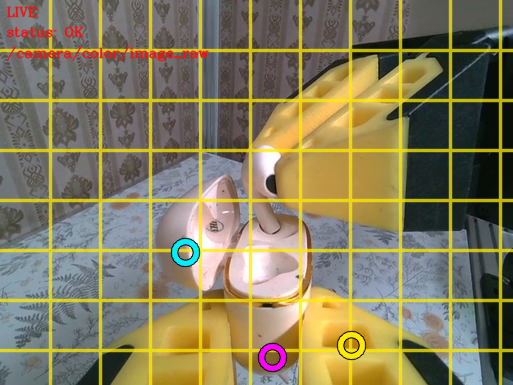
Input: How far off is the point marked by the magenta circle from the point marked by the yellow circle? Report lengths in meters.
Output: 0.02 m
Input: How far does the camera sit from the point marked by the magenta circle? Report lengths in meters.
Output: 0.07 m
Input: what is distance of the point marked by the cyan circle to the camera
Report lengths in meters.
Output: 0.07 m
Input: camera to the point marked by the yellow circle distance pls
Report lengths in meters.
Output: 0.07 m
